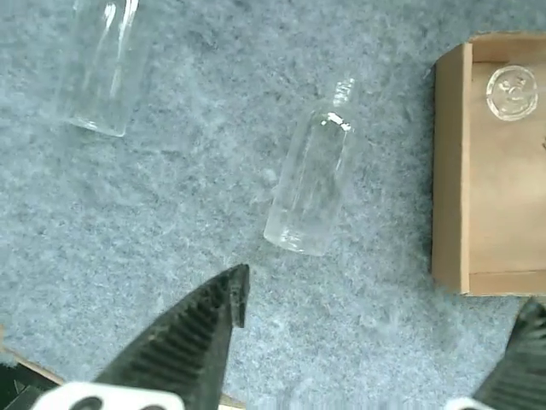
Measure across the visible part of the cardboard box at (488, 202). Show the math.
Real size ≈ 15.4 cm
Opposite edges: (488, 34), (488, 295)
Size in pixels = 295 - 34 = 261 px
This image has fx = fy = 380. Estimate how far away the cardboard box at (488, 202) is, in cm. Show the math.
Distance = focal length · real size / size in pixels = 380 · 15.4 / 261 = 22.4 cm
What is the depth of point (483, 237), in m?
0.272
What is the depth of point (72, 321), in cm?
26.4
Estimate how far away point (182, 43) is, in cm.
25.0
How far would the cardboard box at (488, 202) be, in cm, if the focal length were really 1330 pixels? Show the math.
Distance = focal length · real size / size in pixels = 1330 · 15.4 / 261 = 78.5 cm
